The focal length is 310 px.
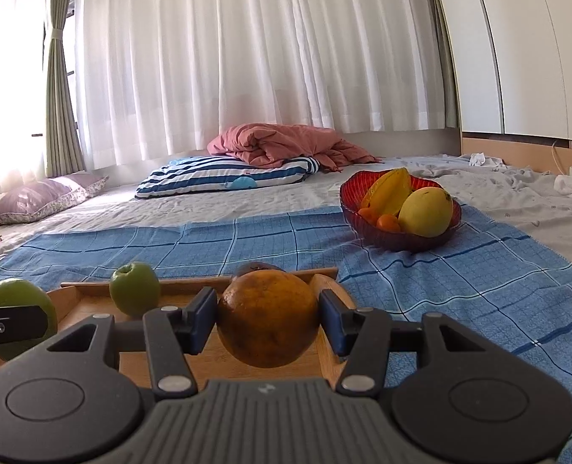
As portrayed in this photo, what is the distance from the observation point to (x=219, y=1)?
4.547 feet

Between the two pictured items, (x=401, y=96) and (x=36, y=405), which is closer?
(x=36, y=405)

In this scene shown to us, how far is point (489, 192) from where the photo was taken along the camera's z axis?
0.704 metres

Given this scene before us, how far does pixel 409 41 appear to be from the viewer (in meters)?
1.492

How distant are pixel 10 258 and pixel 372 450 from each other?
2.493 ft

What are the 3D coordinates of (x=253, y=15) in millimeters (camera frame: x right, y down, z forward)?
(-164, -1186, 1428)

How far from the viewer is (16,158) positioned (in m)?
1.145

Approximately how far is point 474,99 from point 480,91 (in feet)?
0.214

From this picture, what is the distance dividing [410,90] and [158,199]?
1461mm

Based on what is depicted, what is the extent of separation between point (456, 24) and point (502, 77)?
45.1 cm

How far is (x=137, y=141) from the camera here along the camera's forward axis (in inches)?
62.97

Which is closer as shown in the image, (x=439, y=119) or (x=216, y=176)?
(x=216, y=176)

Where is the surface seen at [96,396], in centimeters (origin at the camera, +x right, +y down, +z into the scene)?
(-3.6, 3.3, 4.7)

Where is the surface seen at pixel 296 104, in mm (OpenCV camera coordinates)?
(62, -694, 1621)

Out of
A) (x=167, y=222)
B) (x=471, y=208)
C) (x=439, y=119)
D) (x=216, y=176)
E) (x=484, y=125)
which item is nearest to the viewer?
(x=471, y=208)

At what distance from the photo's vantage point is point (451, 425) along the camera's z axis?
4.3 cm

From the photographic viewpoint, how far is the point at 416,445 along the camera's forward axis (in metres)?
0.041

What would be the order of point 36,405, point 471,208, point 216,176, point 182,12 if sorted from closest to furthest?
point 36,405 < point 471,208 < point 216,176 < point 182,12

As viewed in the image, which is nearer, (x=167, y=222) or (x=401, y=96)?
(x=167, y=222)

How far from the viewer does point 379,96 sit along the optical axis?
1590 mm

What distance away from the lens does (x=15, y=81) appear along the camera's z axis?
1.164 metres

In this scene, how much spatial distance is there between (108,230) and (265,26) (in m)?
1.428

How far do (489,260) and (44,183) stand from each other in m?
1.686
